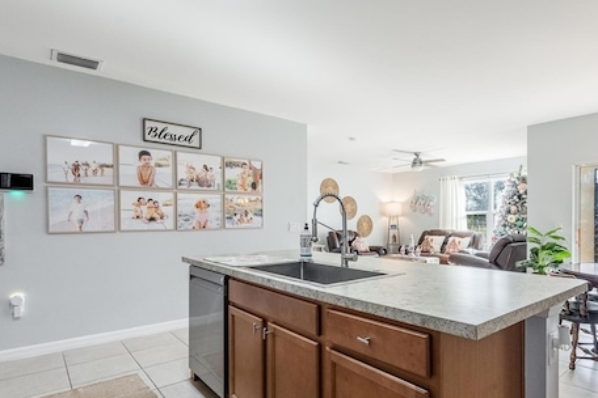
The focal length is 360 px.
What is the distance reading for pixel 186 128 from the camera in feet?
13.1

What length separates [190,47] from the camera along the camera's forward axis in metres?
2.90

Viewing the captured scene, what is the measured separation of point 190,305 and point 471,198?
7.23m

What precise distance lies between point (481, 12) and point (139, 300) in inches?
149

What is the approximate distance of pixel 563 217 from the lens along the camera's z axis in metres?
4.34

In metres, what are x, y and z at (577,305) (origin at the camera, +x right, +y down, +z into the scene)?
(2.17, 0.83, 2.52)

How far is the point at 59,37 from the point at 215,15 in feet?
4.07

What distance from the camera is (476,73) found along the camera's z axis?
10.3 ft

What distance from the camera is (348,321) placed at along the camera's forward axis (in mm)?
1272

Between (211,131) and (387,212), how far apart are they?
624 cm

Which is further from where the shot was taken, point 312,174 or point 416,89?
point 312,174

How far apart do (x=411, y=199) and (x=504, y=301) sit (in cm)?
818

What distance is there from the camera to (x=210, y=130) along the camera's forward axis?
4.18 meters

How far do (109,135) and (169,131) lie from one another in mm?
547

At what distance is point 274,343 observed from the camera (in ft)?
5.57

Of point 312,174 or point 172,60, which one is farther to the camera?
point 312,174

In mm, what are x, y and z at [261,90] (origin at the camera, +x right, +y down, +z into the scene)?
(-354, -1089, 3753)

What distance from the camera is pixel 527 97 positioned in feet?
12.0

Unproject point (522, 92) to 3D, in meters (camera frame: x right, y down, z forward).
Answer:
(2.30, -1.09, 3.50)

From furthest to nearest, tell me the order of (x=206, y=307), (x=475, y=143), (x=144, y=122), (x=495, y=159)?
(x=495, y=159)
(x=475, y=143)
(x=144, y=122)
(x=206, y=307)

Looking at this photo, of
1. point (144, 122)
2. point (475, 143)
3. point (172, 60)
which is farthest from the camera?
point (475, 143)

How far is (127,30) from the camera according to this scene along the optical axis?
2691 millimetres

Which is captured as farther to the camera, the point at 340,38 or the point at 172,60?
the point at 172,60
